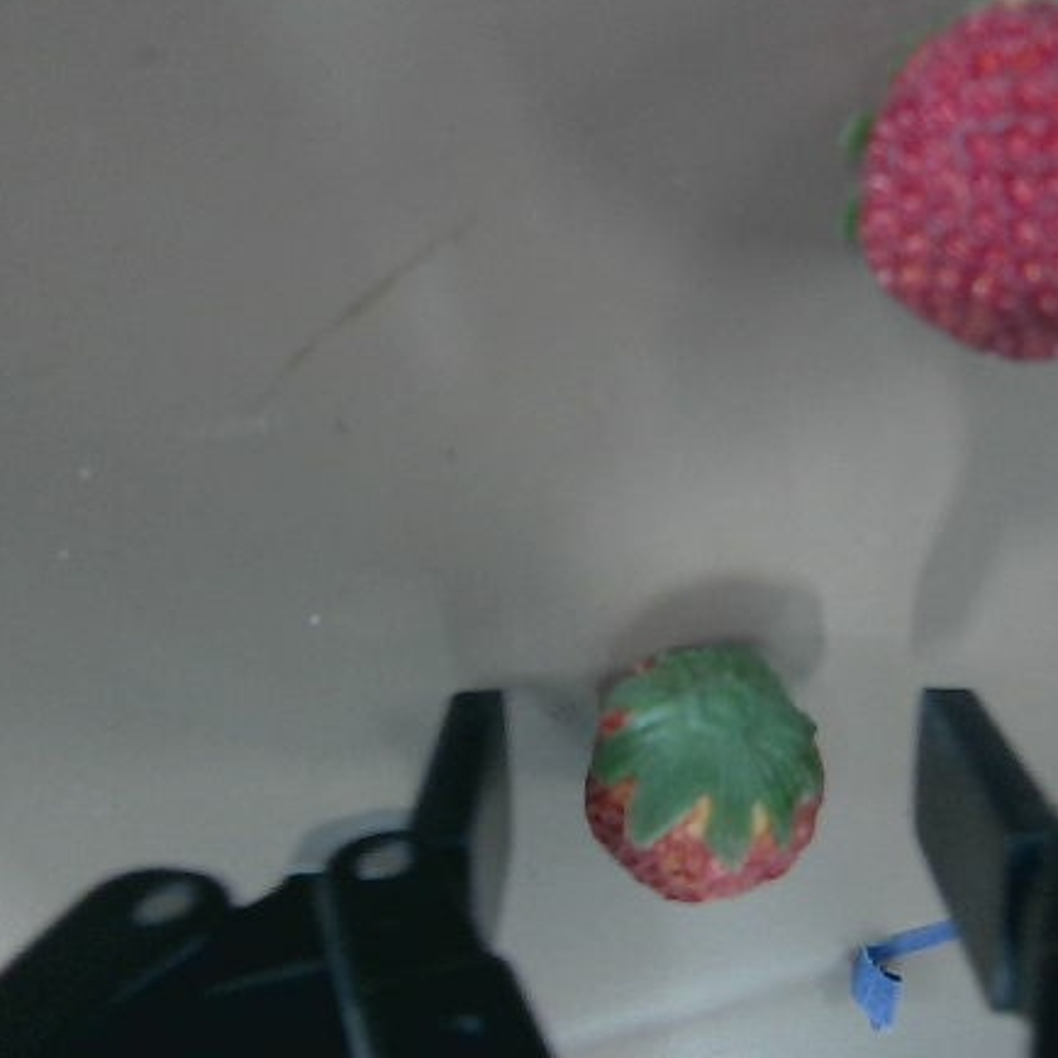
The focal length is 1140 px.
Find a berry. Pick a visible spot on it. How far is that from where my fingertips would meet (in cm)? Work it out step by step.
Where the fingertips would meet: pixel (714, 746), depth ≈ 15.9 cm
Berry: pixel (1039, 186), depth ≈ 9.0 cm
Ahead = object depth - fingertip depth = 9.0 - 15.9 = -6.9 cm
Right of the fingertips ≈ 2.1 cm
Down from the fingertips ≈ -6.1 cm
Total distance = √(ahead² + right² + down²) = √((-6.9)² + 2.1² + (-6.1)²) = 9.4 cm
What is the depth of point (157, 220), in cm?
10.2
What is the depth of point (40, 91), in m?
0.09
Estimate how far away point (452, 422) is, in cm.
12.2
